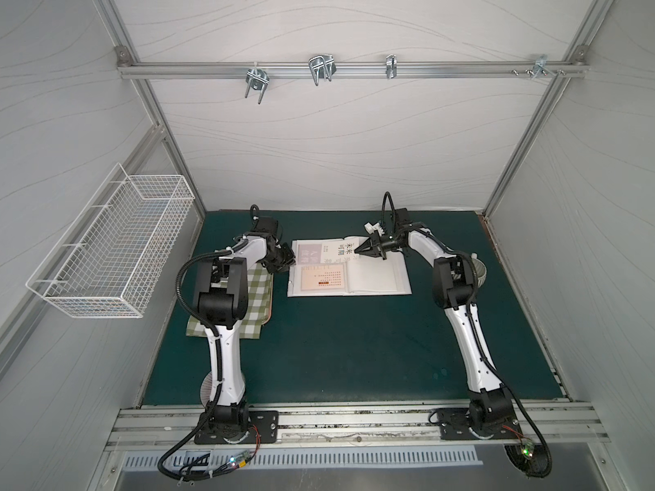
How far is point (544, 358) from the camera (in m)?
0.875
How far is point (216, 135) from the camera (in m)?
0.991
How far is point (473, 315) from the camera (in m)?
0.719
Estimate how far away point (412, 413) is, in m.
0.783
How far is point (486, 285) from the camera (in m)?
0.980
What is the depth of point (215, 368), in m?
0.621
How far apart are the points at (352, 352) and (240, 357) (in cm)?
33.9
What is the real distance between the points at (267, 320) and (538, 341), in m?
0.829
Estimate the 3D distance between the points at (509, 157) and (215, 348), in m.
1.109
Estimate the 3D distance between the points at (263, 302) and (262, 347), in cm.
13.8
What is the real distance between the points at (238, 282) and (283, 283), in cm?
42.3
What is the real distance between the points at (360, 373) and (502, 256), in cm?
72.5
